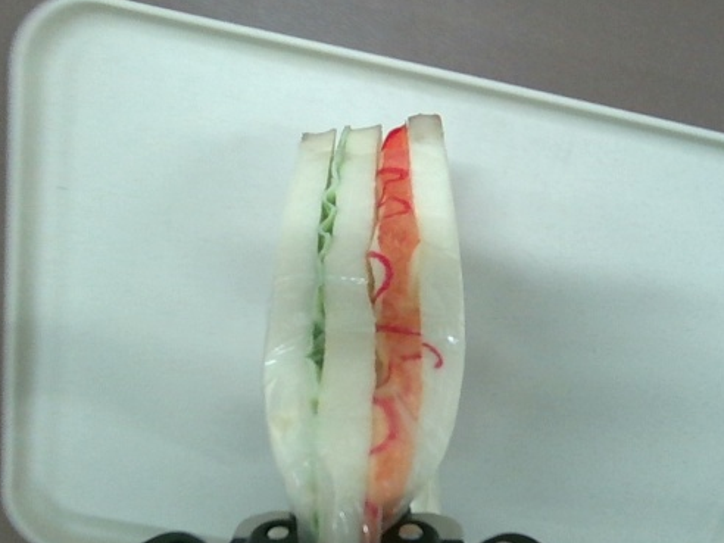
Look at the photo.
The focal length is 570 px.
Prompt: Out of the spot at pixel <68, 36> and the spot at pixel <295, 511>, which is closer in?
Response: The spot at pixel <295, 511>

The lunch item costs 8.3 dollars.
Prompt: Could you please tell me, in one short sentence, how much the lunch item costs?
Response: The lunch item costs 8.3 dollars.

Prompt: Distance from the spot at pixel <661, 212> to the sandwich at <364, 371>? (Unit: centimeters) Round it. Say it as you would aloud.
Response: Nineteen centimetres

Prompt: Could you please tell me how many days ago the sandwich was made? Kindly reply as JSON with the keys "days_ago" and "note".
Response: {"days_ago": null, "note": "The photo can't show when the sandwich was made, so I can't tell."}

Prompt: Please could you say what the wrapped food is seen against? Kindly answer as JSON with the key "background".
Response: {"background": "a pale tray with a raised rim and rounded corners"}

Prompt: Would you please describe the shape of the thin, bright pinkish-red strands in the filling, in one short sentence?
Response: The strands are curved, forming little loops and curls.

